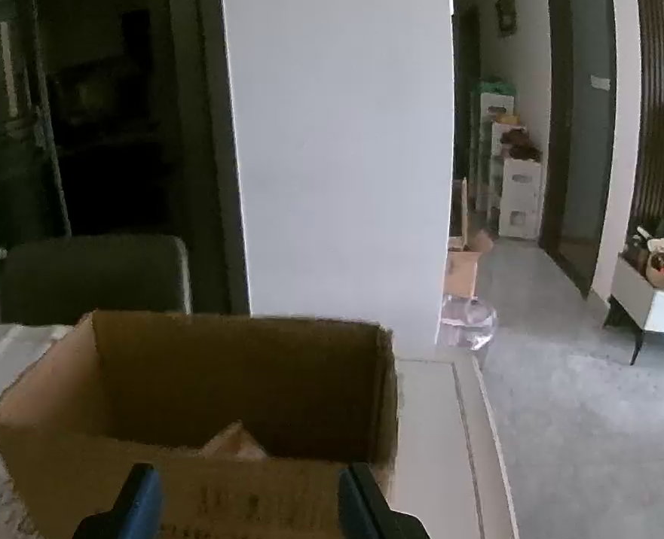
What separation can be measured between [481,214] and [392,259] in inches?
95.46

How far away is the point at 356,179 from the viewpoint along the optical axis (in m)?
1.267

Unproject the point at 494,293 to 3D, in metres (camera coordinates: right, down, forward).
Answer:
(0.893, 0.107, 2.451)

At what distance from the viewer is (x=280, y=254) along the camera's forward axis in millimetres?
1362

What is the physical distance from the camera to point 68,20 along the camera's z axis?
1.240 meters

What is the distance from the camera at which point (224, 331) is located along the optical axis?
0.327 meters

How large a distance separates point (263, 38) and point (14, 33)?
93.2cm

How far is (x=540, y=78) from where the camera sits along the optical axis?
3.014m

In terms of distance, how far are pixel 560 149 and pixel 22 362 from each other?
331.4 cm

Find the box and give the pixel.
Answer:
(197, 441)

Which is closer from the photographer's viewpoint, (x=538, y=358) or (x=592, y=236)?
(x=538, y=358)

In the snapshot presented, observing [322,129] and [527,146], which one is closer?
[322,129]

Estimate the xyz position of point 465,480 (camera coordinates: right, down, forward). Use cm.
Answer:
(12.3, 17.8, 36.7)

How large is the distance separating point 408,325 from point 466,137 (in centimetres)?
280.8

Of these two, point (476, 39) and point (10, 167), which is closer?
point (10, 167)

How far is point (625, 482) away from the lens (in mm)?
1209

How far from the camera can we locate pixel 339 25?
1.108m

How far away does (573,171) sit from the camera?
109.86 inches
